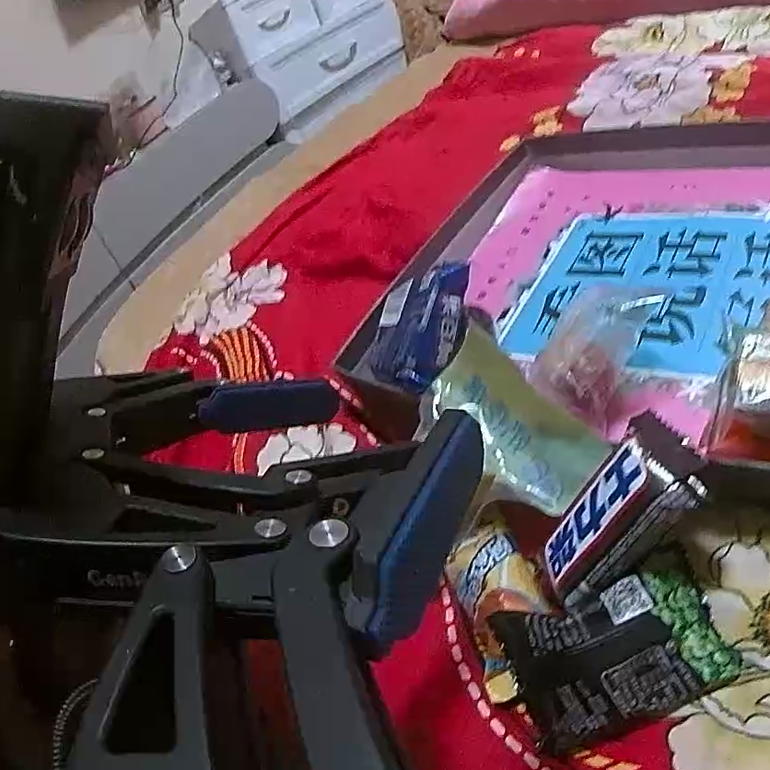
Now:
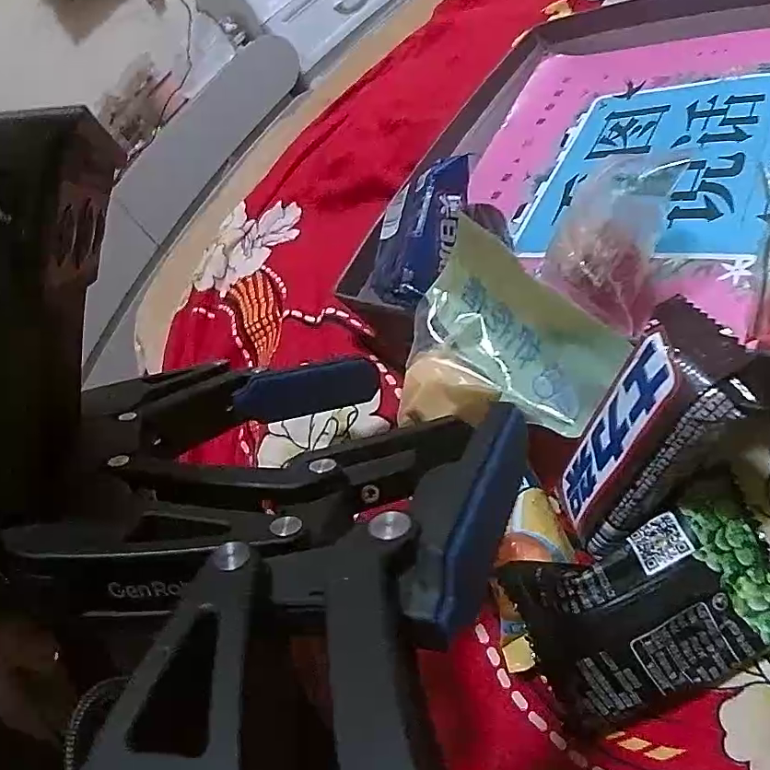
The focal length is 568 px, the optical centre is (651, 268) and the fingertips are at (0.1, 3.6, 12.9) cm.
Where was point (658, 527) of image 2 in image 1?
[624, 587]
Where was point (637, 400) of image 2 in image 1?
[615, 489]
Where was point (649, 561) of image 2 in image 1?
[617, 613]
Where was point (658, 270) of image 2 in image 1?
[626, 382]
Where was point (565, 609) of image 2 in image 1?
[550, 647]
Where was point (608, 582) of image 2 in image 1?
[585, 627]
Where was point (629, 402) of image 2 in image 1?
[608, 490]
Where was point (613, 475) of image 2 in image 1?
[591, 546]
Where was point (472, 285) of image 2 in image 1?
[473, 382]
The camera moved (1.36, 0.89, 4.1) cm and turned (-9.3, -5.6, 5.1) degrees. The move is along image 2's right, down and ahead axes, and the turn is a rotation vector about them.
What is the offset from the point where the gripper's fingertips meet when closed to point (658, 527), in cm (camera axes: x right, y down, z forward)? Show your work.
Match in image 1: (624, 587)
Lens distortion: too large to triangulate
Depth by eye ≈ 12.8 cm
Right of the camera ≈ 0.2 cm
Down from the camera ≈ 6.3 cm
Offset = (right, down, depth) - fingertips = (0.2, 6.3, 12.8) - (0.1, 3.6, 12.9) = (0.1, 2.7, -0.1) cm
Would closing now pinch that exact spot? no
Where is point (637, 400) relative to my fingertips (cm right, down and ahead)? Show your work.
Match in image 1: (615, 489)
Lens distortion: small
With the camera's turn undone = (615, 489) rotated by (9.3, 5.6, -5.1) degrees = (686, 388)
Shift in x = 686 - 637 = 49 px
Pixels from centre = 686 - 651 = 35 px
Depth = (focal length * move right - pixels from centre * move ahead) / shift = (568 * 1.36 - 35 * 4.1) / 49 = (772.48 - 143.5) / 49 = 628.98 / 49 = 12.8 cm
Right of the camera = (x - centre x) * depth / focal length = (637 - 651) * 12.8 / 568 = -0.3 cm
Down from the camera = (y - centre y) * depth / focal length = (400 - 268) * 12.8 / 568 = 3.0 cm
Offset = (right, down, depth) - fingertips = (-0.3, 3.0, 12.8) - (0.1, 3.6, 12.9) = (-0.4, -0.6, -0.1) cm
Would closing now pinch that exact spot? yes
